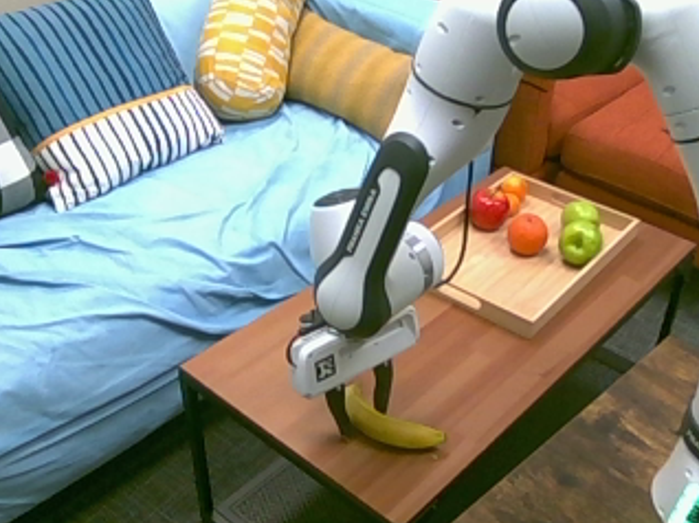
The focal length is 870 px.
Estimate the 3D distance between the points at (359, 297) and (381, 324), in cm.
4.2
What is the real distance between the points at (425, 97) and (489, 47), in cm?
8.5
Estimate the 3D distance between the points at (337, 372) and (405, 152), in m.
0.369
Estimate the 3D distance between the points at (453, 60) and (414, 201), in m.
0.149
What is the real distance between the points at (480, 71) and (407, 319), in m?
0.437
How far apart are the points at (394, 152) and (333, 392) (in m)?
0.394
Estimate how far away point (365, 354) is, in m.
1.176
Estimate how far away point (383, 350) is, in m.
1.195
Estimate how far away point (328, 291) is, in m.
0.993
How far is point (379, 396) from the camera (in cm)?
124.5
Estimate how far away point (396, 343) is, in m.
1.207
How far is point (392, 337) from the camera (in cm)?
119.9
